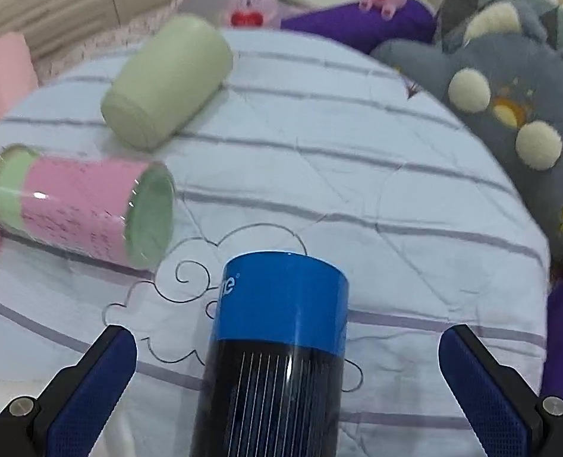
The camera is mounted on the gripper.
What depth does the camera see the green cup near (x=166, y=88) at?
25.6 cm

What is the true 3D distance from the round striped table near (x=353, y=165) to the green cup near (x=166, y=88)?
15.5 cm

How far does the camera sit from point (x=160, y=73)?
25.3 cm

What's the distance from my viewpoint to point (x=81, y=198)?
18.6 cm

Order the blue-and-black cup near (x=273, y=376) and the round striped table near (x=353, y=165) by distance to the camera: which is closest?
the blue-and-black cup

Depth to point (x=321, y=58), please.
35.3 cm

